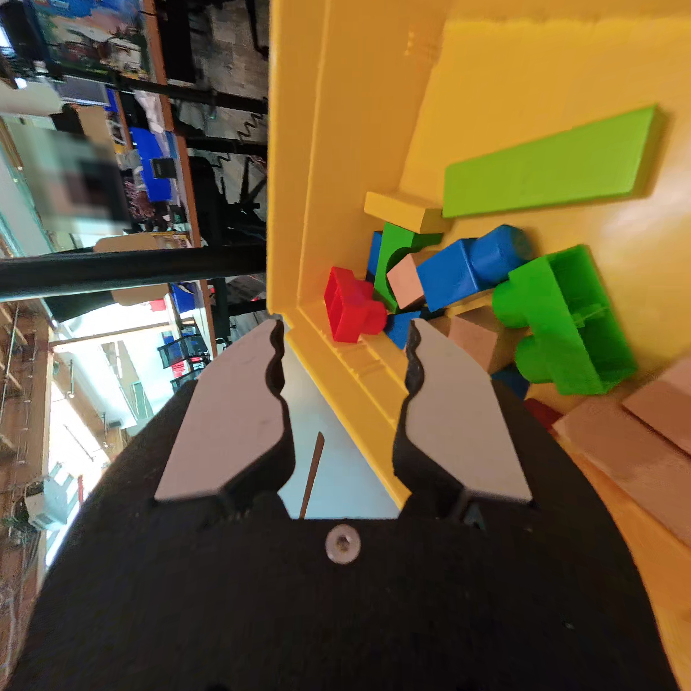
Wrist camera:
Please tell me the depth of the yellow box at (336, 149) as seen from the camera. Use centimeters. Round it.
19 centimeters
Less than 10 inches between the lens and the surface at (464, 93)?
yep
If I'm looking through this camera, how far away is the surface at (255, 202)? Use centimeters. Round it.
238 centimeters
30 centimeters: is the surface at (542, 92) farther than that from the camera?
nope
